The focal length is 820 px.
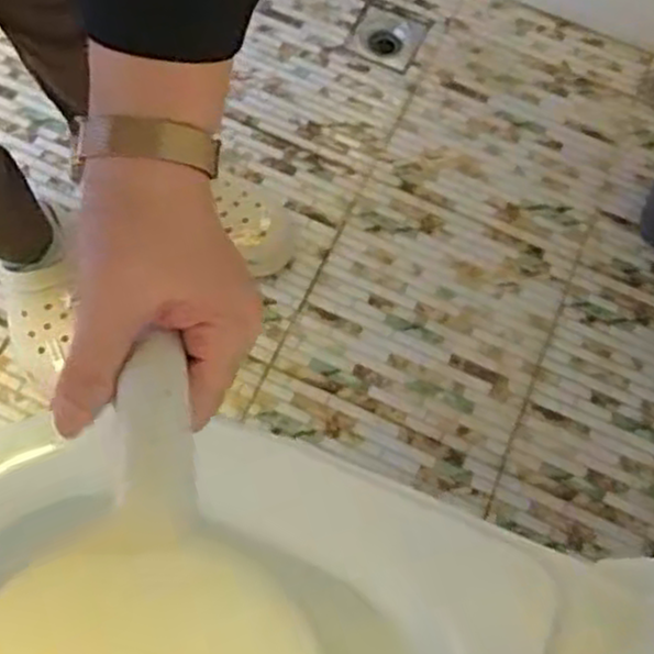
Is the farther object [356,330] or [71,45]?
[356,330]

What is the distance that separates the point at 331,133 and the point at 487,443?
48.2cm

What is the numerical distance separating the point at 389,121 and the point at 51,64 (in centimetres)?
52.5

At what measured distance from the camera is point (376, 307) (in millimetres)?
1047

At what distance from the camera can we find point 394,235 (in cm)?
108.6

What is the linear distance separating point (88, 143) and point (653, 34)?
1.11m

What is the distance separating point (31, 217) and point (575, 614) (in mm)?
685

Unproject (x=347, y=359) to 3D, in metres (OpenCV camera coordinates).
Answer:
(0.026, 0.040, 1.012)

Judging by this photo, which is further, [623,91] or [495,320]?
[623,91]

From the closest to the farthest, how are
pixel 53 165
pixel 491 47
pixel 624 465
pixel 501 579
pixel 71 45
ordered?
1. pixel 501 579
2. pixel 71 45
3. pixel 624 465
4. pixel 53 165
5. pixel 491 47

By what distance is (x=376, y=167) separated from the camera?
112.3 cm

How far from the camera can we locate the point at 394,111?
1.15 m

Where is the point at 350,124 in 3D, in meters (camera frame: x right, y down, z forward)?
(0.033, -0.290, 1.153)

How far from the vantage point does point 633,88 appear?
1.18 m

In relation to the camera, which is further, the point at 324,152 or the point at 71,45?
the point at 324,152

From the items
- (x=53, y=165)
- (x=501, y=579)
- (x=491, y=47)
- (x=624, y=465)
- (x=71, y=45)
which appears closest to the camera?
(x=501, y=579)

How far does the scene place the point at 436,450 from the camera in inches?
38.49

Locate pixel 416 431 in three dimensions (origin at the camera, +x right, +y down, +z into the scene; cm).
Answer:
(10.6, 12.3, 98.3)

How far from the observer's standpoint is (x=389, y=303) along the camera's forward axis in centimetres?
104.9

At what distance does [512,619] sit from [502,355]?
0.53 m

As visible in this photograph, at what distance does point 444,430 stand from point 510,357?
0.13m

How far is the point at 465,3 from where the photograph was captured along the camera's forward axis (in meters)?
1.23

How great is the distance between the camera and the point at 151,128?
0.32 metres
